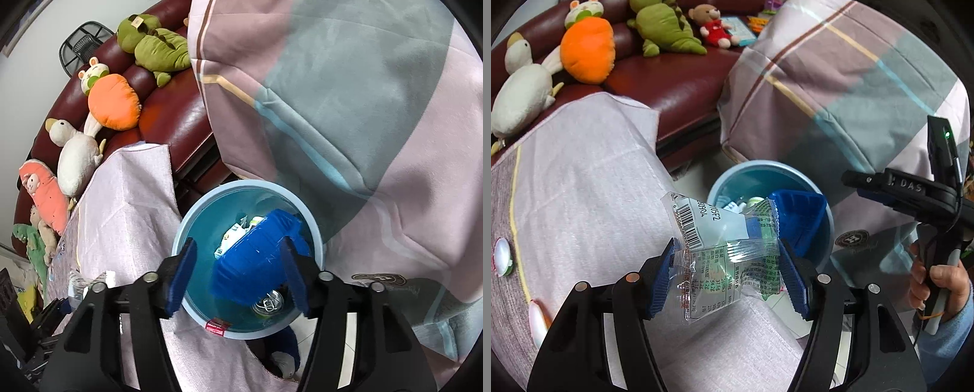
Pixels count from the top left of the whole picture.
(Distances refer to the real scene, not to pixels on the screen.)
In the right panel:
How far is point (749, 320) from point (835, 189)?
0.290 meters

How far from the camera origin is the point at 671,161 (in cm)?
61.8

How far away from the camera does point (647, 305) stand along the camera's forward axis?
0.060 meters

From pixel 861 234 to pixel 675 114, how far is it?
0.549 m

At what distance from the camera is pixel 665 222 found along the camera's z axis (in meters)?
0.195

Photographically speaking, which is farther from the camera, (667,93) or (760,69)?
(667,93)

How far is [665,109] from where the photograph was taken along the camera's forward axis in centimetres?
44.1

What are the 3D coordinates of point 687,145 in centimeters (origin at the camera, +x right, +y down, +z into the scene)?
(-14.0, -17.5, 61.6)

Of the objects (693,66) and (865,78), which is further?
(693,66)

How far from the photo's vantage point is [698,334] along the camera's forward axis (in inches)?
5.60

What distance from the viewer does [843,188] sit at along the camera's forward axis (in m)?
0.308

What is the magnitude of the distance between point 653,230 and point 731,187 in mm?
201

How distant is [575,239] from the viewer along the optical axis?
16.0cm

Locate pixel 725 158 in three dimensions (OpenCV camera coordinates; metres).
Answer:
(-0.009, -0.186, 0.900)

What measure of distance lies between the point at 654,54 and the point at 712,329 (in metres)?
0.844

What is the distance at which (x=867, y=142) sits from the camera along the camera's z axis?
242 mm

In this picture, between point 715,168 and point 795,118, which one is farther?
point 715,168
